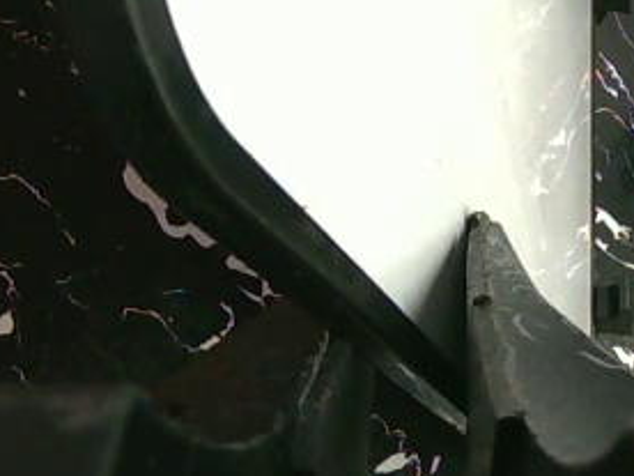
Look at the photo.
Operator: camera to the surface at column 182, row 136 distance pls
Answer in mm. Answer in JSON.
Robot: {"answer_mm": 65}
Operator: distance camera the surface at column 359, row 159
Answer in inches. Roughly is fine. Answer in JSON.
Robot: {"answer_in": 4}
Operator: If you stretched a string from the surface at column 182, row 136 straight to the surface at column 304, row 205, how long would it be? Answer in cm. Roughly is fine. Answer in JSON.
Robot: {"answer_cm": 2}
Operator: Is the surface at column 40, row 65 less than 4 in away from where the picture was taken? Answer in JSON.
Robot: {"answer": false}
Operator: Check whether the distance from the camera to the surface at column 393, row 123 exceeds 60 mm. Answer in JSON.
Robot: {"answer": true}
